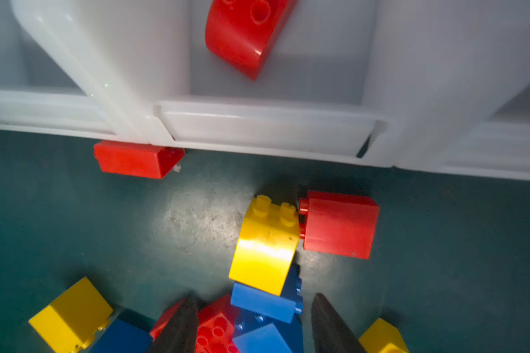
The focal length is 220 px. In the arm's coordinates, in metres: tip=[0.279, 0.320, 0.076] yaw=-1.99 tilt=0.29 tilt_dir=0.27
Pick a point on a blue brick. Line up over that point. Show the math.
Blue brick: at (249, 298)
Spot straight below the gripper: (257, 264)
Error right in the image ≈ -0.004 m
Error up in the image ≈ -0.023 m
Image right, in the arm's axes = (cos(yaw), sin(yaw)) = (cos(-1.99), sin(-1.99)) = (-0.407, -0.913)
Image up, in the arm's axes = (-sin(yaw), cos(yaw)) = (0.913, -0.407)
Move = error right × image right + error up × image up = -0.004 × (-0.407, -0.913) + (-0.023) × (0.913, -0.407) = (-0.019, 0.013) m
Goal = tip + move = (0.279, 0.320) + (-0.019, 0.013) = (0.260, 0.333) m
Distance to move = √((-0.019)² + 0.013²) = 0.023 m
Already lined up (within 0.02 m)? 0.023 ≥ 0.02, so no
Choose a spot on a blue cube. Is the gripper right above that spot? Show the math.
Blue cube: at (266, 340)
Spot straight below the gripper: (257, 264)
Error right in the image ≈ 0.006 m
Error up in the image ≈ -0.051 m
Image right, in the arm's axes = (cos(yaw), sin(yaw)) = (cos(-1.99), sin(-1.99)) = (-0.407, -0.913)
Image up, in the arm's axes = (-sin(yaw), cos(yaw)) = (0.913, -0.407)
Move = error right × image right + error up × image up = 0.006 × (-0.407, -0.913) + (-0.051) × (0.913, -0.407) = (-0.049, 0.015) m
Goal = tip + move = (0.279, 0.320) + (-0.049, 0.015) = (0.230, 0.335) m
Distance to move = √((-0.049)² + 0.015²) = 0.051 m
Lined up (within 0.02 m)? 0.051 ≥ 0.02, so no
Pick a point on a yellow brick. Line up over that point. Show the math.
Yellow brick: at (67, 323)
Spot straight below the gripper: (257, 264)
Error right in the image ≈ -0.145 m
Error up in the image ≈ -0.065 m
Image right, in the arm's axes = (cos(yaw), sin(yaw)) = (cos(-1.99), sin(-1.99)) = (-0.407, -0.913)
Image up, in the arm's axes = (-sin(yaw), cos(yaw)) = (0.913, -0.407)
Move = error right × image right + error up × image up = -0.145 × (-0.407, -0.913) + (-0.065) × (0.913, -0.407) = (0.000, 0.159) m
Goal = tip + move = (0.279, 0.320) + (0.000, 0.159) = (0.279, 0.479) m
Distance to move = √(0.000² + 0.159²) = 0.159 m
Already lined up (within 0.02 m)? 0.159 ≥ 0.02, so no
